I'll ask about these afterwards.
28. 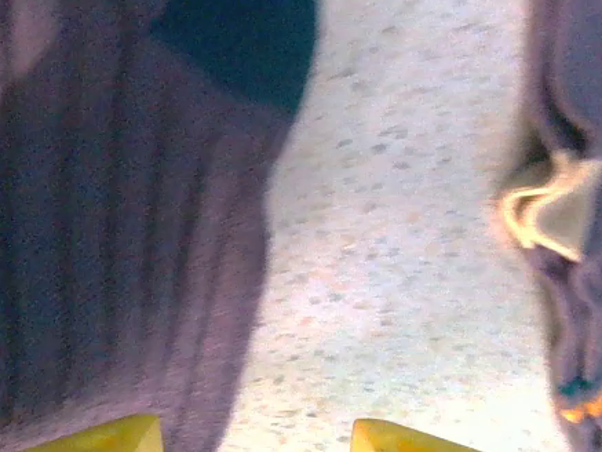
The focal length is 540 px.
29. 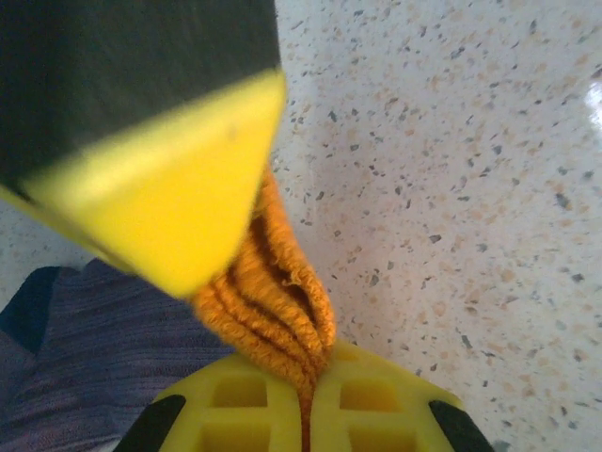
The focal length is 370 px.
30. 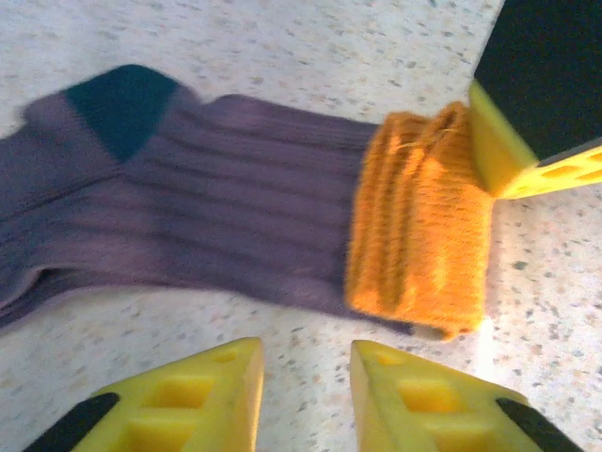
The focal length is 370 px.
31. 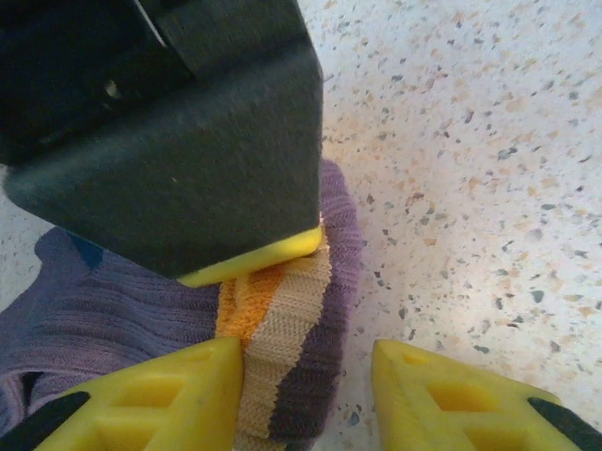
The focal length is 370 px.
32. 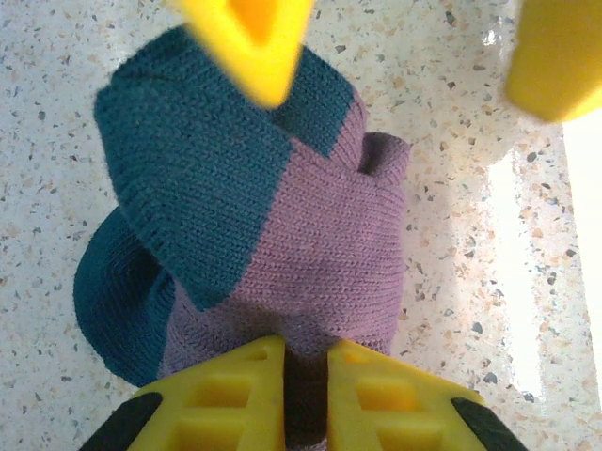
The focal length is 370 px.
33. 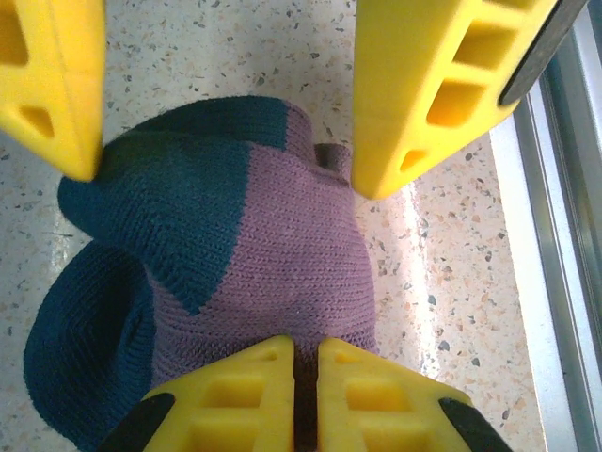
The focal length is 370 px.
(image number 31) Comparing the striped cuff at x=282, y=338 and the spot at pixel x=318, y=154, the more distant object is the striped cuff at x=282, y=338.
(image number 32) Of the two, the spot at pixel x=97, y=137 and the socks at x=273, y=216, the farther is the spot at pixel x=97, y=137.
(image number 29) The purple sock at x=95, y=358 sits 6.3 inches from the camera.
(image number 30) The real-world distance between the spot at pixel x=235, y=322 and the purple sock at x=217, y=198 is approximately 2.0 inches.
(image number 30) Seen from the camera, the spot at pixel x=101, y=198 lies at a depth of 6.0 inches.
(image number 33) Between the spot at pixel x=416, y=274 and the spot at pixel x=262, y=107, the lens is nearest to the spot at pixel x=262, y=107.
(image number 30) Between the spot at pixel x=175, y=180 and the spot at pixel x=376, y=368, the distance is 4.5 inches.
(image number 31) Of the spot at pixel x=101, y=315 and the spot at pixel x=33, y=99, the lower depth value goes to the spot at pixel x=33, y=99.
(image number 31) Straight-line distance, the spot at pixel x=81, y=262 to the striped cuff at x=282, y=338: 5.0 inches.
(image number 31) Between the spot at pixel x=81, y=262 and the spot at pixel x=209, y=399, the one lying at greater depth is the spot at pixel x=81, y=262.
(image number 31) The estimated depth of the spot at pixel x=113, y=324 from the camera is 5.8 inches.
